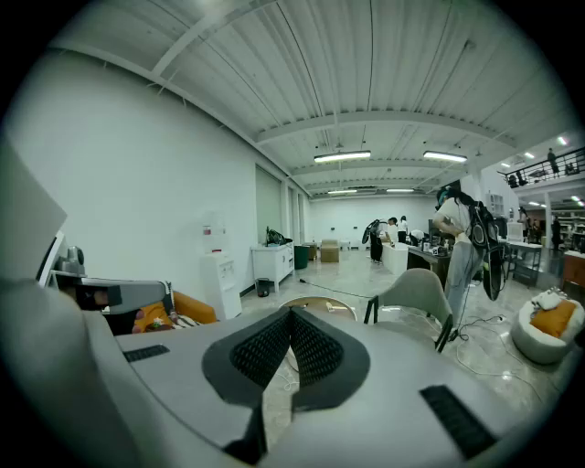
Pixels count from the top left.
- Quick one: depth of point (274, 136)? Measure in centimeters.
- 208.6cm
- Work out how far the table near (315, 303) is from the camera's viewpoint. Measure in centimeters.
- 113.3cm
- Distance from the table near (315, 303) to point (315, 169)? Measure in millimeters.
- 3688mm
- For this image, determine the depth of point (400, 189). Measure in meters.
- 4.577m
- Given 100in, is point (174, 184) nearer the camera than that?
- Yep
